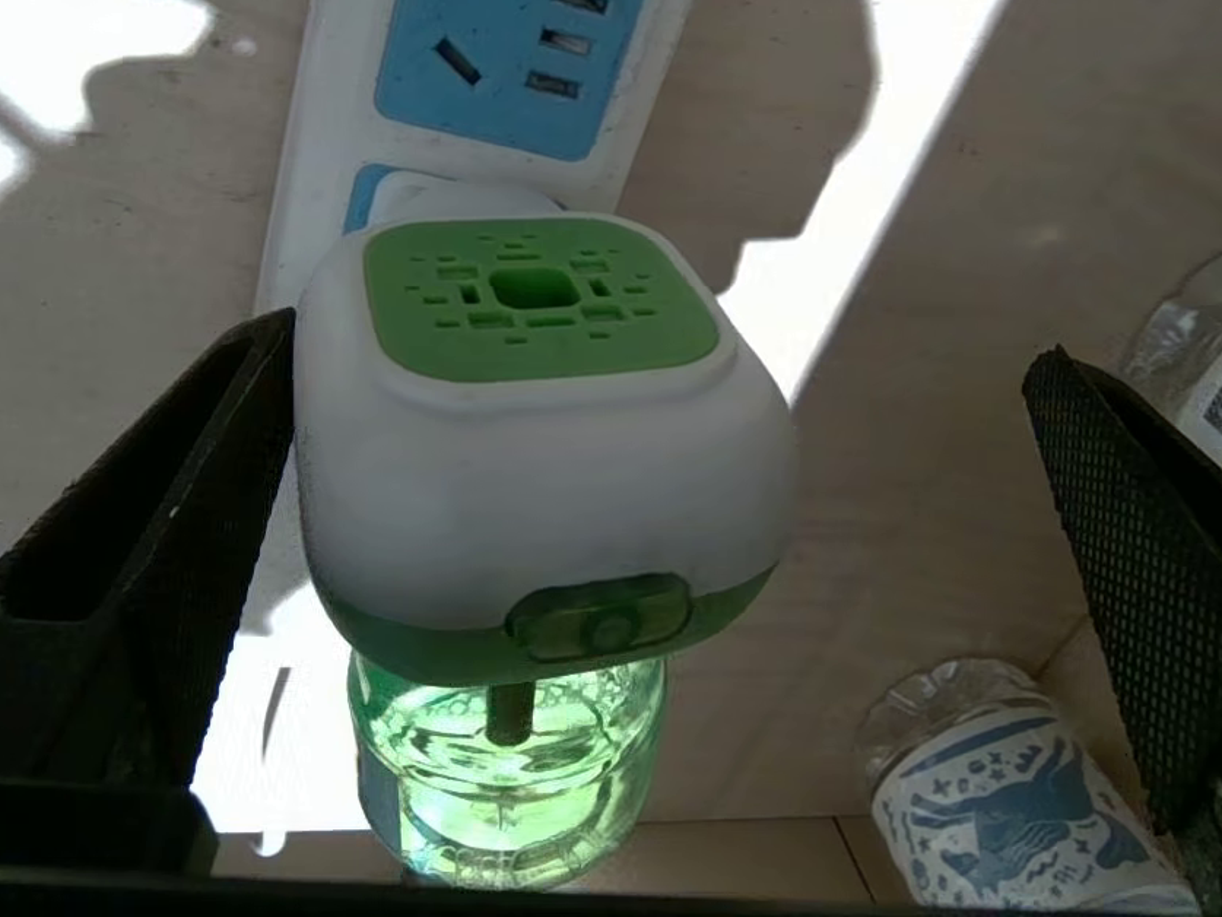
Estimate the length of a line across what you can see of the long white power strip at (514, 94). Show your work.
Real size ≈ 5.9 cm
Edge pixels: (301, 55), (648, 119)
Apparent size = √((648 − 301)² + (119 − 55)²) = 353 px
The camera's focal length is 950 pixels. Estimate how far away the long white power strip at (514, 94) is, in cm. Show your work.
Depth = focal length × real size ÷ apparent size = 950 × 5.9 ÷ 353 = 15.9 cm
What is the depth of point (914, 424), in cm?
24.8
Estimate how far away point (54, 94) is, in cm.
15.3
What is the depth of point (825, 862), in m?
0.34
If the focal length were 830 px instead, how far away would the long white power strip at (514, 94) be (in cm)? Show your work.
Depth = focal length × real size ÷ apparent size = 830 × 5.9 ÷ 353 = 13.9 cm
